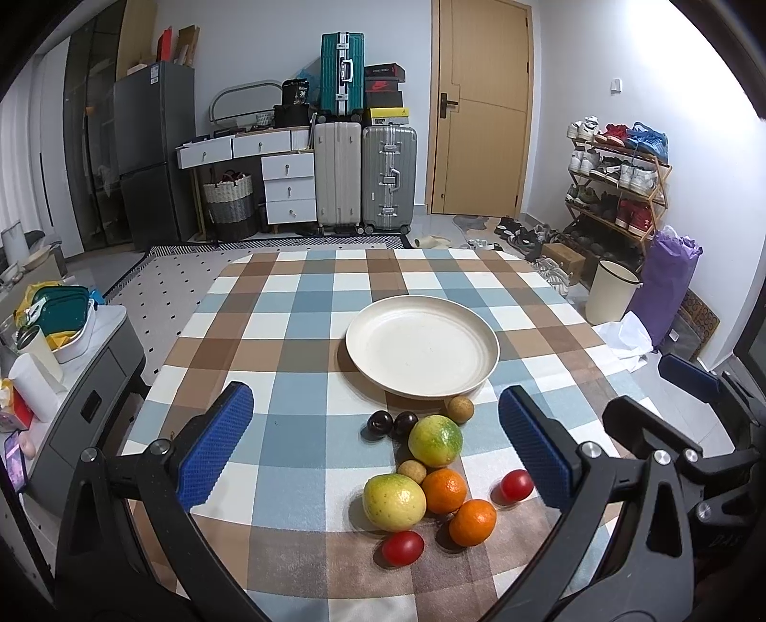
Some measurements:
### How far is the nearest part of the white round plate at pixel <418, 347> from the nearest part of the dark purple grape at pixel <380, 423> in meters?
0.052 meters

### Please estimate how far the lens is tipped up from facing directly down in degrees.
55°

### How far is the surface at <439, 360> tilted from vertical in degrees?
88°

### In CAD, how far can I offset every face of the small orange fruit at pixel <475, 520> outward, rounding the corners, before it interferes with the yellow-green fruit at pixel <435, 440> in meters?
0.041 meters

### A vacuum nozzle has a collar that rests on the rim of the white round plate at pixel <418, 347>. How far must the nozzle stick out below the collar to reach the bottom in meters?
0.022 meters

